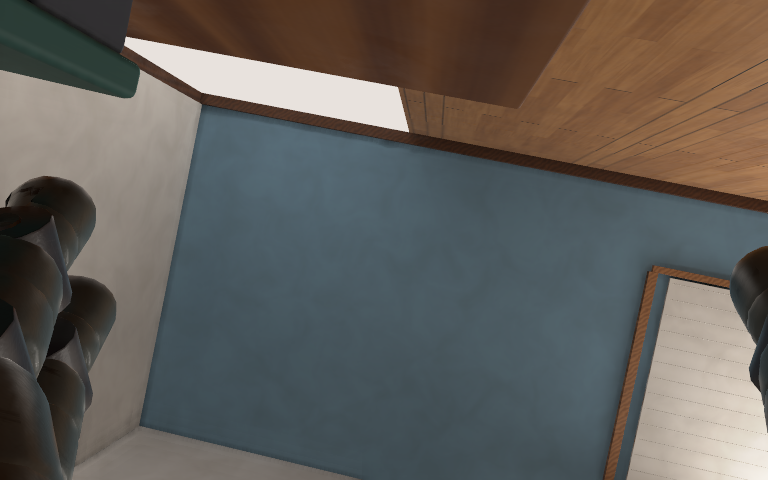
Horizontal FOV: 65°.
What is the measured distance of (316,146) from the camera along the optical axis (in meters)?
5.559

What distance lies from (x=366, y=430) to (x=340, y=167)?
244.6cm

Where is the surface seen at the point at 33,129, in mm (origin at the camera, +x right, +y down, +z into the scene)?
(-2034, -641, 3472)

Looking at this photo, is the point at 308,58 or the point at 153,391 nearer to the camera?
the point at 308,58

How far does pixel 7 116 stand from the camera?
128.05 inches

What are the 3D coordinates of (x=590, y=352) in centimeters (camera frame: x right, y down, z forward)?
(184.9, 100.7, 535.9)

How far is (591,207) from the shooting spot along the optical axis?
534.9 centimetres

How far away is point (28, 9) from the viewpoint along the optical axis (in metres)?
0.092

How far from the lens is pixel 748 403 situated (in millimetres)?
5184

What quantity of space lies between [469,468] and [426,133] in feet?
10.034

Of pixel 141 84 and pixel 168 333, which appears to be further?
pixel 168 333

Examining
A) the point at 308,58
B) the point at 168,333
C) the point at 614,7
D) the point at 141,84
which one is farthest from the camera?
the point at 168,333

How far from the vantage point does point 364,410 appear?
18.168 feet

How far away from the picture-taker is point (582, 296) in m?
5.362

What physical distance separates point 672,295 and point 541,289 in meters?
1.115

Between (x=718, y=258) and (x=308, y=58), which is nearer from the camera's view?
(x=308, y=58)

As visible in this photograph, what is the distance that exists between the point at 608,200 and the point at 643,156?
1.008m

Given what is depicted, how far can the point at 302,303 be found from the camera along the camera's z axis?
558.1 cm

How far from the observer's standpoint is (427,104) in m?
4.106

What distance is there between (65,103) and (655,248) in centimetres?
475.1

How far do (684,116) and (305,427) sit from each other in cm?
413.4

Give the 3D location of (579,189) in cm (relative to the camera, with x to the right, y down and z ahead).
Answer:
(175.0, -45.2, 535.7)

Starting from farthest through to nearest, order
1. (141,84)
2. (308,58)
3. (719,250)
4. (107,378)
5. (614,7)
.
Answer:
1. (719,250)
2. (107,378)
3. (141,84)
4. (614,7)
5. (308,58)
